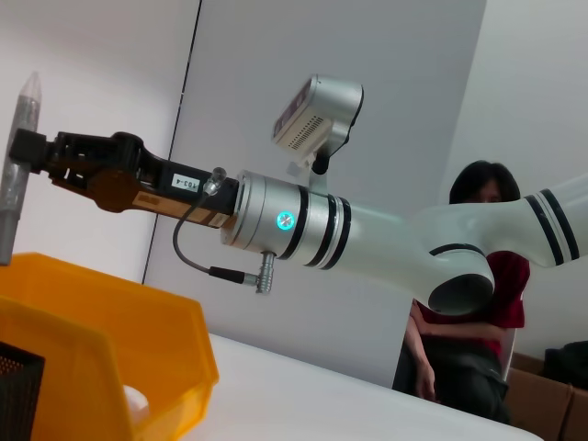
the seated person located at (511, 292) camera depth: 67.2 inches
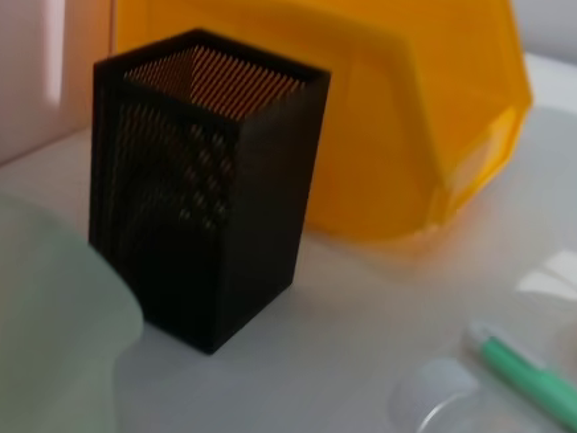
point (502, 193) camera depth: 19.8 inches
